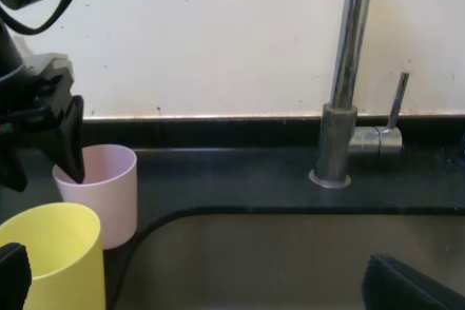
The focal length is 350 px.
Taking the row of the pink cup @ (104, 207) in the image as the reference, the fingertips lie below it.
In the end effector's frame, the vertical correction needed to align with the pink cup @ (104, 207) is 0.114m down.
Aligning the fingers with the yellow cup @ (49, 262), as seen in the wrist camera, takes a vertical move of 0.128m down.
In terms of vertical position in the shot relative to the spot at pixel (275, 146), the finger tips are further down.
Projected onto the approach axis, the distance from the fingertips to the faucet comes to 0.283m.
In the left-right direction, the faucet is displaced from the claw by 0.147m right.
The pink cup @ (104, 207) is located 0.220m from the end effector's fingertips.
